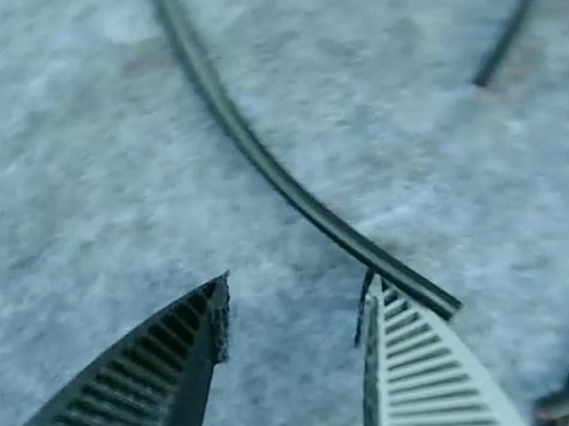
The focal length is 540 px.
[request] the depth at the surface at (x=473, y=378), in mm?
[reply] 93 millimeters
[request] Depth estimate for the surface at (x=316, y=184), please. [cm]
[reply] 12.6 centimeters
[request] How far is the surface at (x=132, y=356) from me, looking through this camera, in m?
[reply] 0.098 meters
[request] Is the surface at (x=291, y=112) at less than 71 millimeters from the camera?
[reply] No
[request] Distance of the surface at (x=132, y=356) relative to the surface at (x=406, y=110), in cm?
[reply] 7.8 centimeters
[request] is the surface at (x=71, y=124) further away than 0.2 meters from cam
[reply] No
